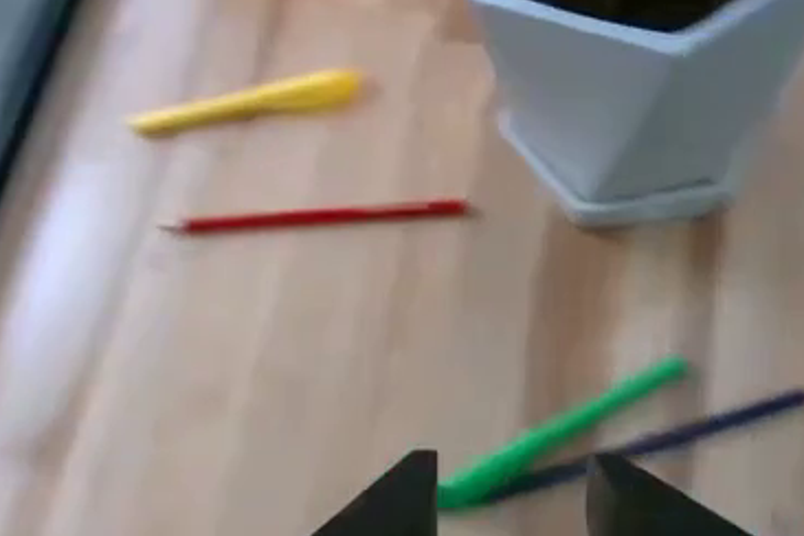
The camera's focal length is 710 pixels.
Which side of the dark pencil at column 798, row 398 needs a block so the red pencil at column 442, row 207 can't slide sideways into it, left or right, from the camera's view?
left
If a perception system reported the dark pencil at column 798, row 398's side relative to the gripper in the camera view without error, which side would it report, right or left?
right
